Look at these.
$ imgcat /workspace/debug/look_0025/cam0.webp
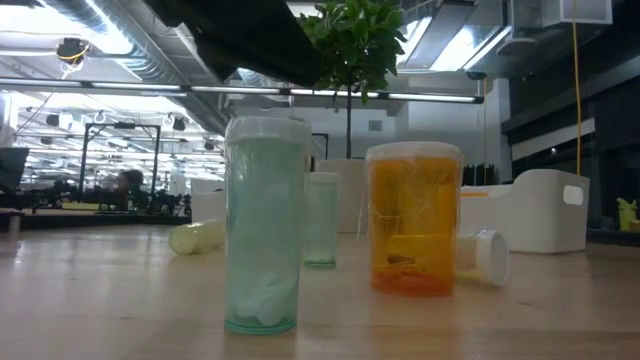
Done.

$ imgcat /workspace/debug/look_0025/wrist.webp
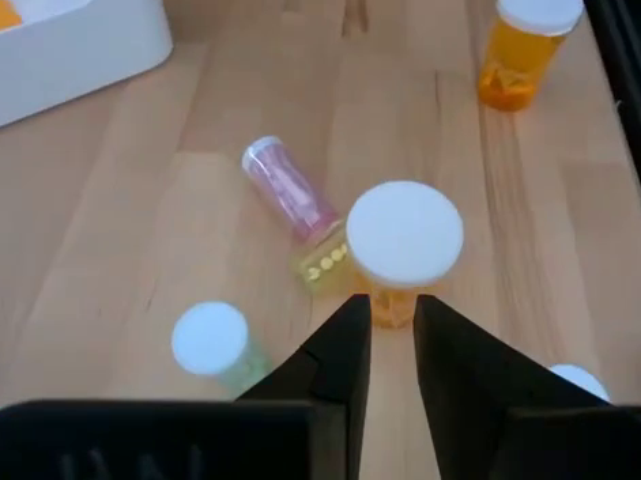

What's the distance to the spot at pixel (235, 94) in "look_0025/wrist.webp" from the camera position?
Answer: 11.8 in.
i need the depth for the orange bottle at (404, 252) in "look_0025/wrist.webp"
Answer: 6.4 in.
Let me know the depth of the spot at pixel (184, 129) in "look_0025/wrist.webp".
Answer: 11.3 in.
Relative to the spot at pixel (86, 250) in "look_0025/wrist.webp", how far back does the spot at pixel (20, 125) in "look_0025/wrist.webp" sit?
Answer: 1.9 in.
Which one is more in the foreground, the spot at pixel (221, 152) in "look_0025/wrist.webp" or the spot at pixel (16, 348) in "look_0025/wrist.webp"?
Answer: The spot at pixel (16, 348) in "look_0025/wrist.webp".
